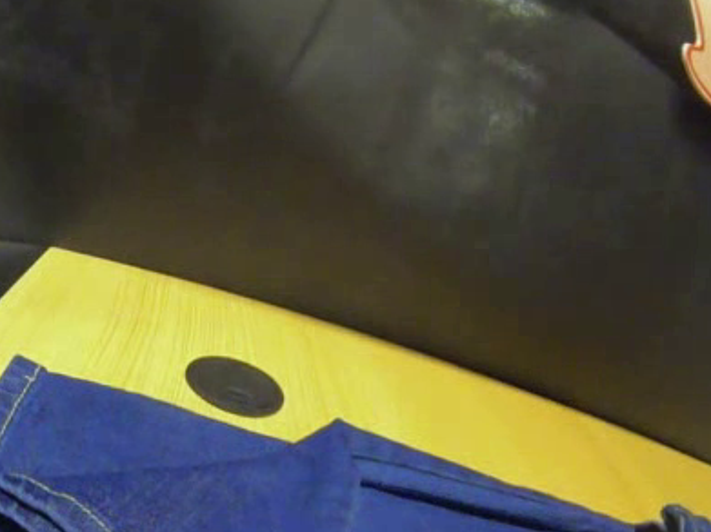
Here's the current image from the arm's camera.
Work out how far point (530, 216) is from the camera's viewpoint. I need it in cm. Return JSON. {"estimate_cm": 41.4}
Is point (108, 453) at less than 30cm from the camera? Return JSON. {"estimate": true}
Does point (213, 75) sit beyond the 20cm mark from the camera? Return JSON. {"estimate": true}
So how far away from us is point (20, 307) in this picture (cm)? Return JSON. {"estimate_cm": 25.9}
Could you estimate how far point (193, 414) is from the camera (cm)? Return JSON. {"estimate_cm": 22.1}
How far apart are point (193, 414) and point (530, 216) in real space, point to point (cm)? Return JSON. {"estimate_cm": 29.8}
